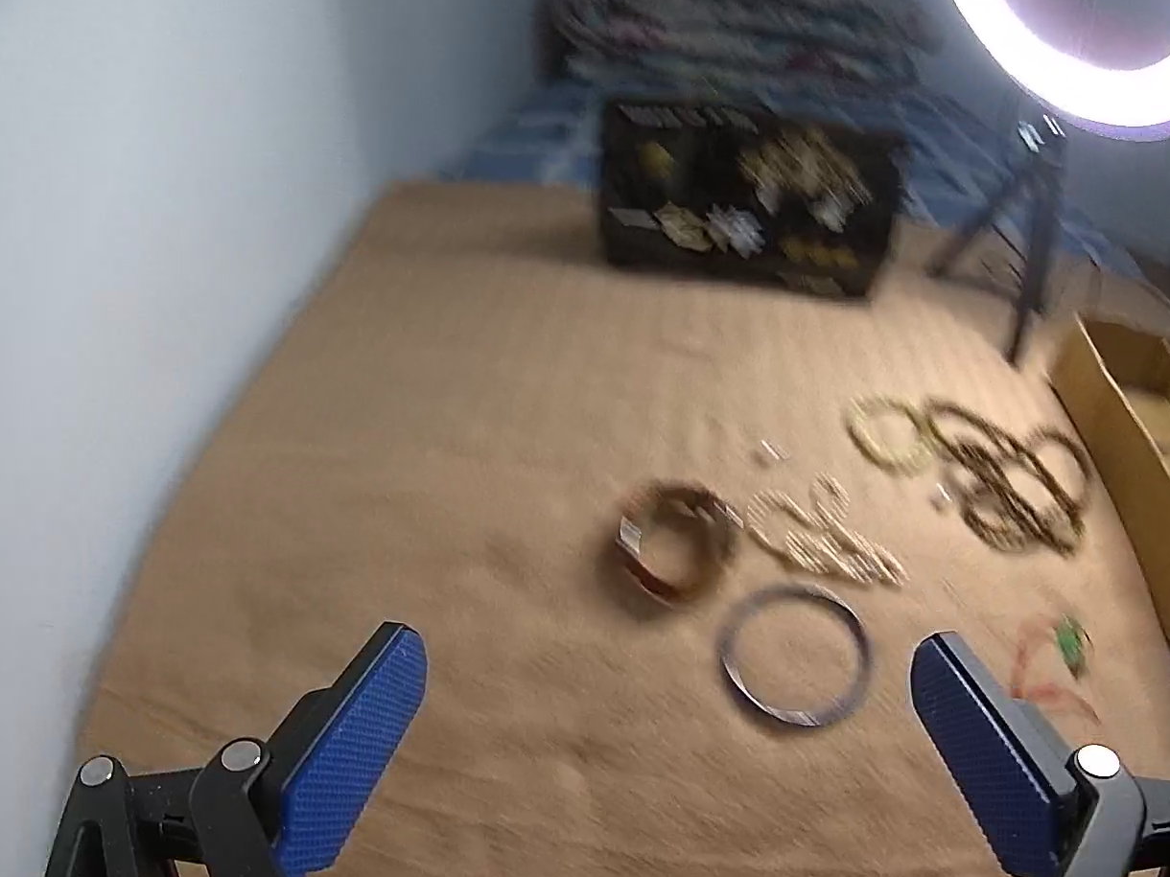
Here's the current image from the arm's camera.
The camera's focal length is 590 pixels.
Regardless of distance from the camera, which is larger, the black snack bag at <705, 186> or the brown watch?
Answer:
black snack bag
Which way does the black snack bag at <705, 186> have to go in the picture to reach the brown watch? Up or down?
Answer:
down
